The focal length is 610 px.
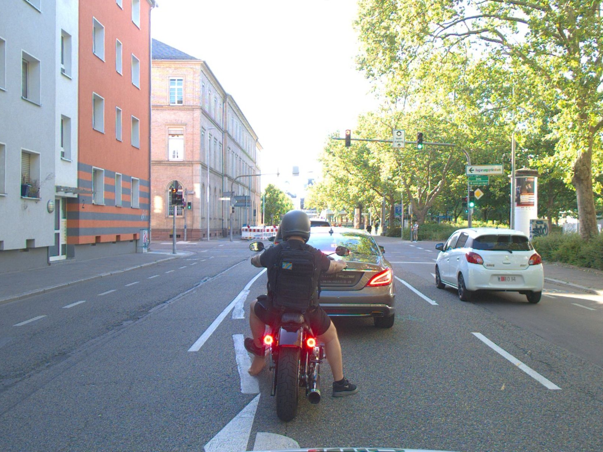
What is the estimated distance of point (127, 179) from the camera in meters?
27.9

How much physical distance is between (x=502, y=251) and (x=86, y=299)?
851cm

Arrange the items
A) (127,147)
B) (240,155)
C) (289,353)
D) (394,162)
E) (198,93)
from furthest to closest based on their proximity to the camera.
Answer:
(240,155)
(394,162)
(198,93)
(127,147)
(289,353)

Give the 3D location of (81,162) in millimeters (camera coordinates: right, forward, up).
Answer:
(-7979, 22449, 2210)

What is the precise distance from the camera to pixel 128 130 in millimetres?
28051

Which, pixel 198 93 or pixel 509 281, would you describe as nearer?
pixel 509 281

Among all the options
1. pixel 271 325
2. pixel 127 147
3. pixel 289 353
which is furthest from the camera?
pixel 127 147

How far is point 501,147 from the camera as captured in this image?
5056cm

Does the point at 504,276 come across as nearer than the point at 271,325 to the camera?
No

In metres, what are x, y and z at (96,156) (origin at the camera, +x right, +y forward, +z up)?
(-7.94, 23.92, 2.55)

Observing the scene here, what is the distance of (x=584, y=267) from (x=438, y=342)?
14106 mm

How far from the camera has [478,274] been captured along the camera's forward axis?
11550mm

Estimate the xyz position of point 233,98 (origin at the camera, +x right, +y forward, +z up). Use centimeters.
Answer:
(-684, 6147, 1224)

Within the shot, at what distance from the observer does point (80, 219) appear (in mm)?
22402

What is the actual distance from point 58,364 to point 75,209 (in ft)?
53.9

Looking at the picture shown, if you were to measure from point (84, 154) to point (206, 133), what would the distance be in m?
29.1

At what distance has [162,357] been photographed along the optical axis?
715cm

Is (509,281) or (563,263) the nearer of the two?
(509,281)

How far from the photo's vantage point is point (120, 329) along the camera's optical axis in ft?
30.2

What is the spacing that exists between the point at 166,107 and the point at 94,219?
26.4 m

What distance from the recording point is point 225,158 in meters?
61.0

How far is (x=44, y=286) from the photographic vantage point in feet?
48.0

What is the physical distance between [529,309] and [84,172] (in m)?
17.1
